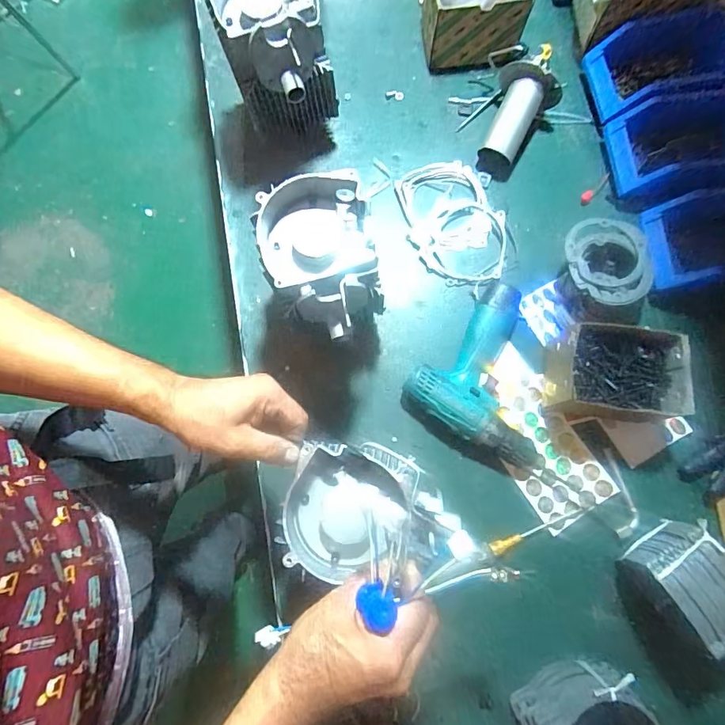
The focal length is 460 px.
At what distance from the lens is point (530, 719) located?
0.503 m

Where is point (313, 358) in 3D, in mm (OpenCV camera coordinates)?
(-69, -6, 646)

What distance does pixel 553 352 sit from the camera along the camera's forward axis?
59.4 centimetres

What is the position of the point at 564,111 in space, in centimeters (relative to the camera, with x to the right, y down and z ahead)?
(31.0, -38.5, 69.8)

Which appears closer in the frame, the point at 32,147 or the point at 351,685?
the point at 351,685

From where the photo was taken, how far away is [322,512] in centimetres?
42.2

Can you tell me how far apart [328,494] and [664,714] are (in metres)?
0.493

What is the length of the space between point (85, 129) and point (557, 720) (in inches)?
74.16

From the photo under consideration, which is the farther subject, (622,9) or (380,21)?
(380,21)

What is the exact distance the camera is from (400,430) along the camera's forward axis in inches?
24.54

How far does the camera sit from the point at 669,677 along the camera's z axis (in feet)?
1.774

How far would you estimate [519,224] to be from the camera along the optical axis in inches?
26.65

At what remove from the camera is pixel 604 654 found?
1.801 ft

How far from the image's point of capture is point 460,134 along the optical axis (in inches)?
27.73

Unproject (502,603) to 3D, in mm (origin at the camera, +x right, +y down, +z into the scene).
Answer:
(176, 304, 574)

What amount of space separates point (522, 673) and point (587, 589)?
0.425ft

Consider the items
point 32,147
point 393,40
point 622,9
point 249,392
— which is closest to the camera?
point 249,392

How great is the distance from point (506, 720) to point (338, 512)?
1.205 ft

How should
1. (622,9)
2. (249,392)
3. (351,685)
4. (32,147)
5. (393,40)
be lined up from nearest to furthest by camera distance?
1. (351,685)
2. (249,392)
3. (622,9)
4. (393,40)
5. (32,147)

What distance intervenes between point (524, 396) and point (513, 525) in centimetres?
16.7

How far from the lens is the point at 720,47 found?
23.17 inches

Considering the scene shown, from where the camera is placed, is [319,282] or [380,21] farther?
[380,21]

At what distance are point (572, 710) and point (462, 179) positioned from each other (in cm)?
67.5
